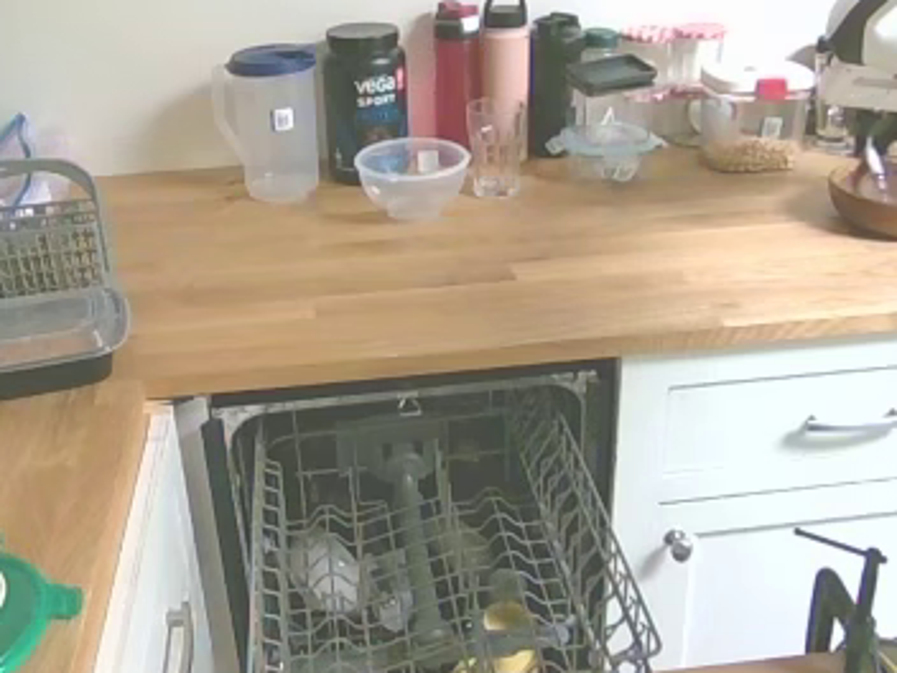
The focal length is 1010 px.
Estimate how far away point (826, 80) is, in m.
1.295
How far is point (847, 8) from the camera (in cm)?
112.3
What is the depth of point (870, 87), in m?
1.290
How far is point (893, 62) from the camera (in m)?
1.127
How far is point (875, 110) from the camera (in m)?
1.326
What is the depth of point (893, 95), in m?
1.293
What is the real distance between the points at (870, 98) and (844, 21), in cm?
22.7
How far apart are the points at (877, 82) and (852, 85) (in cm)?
3.0
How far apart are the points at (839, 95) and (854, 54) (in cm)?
18.4
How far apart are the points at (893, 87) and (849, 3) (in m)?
0.225
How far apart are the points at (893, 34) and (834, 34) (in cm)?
5.9
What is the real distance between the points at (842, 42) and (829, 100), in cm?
20.2
